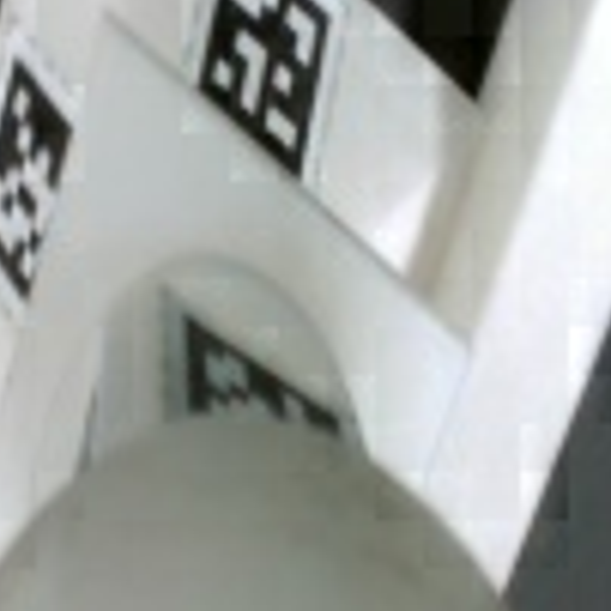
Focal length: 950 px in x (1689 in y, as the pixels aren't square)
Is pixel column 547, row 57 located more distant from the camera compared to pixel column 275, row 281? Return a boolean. True
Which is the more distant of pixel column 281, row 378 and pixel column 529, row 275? pixel column 529, row 275
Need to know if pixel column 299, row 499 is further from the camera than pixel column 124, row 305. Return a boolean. False
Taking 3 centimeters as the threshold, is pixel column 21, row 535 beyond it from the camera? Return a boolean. True
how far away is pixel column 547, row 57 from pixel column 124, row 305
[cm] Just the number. 8.8
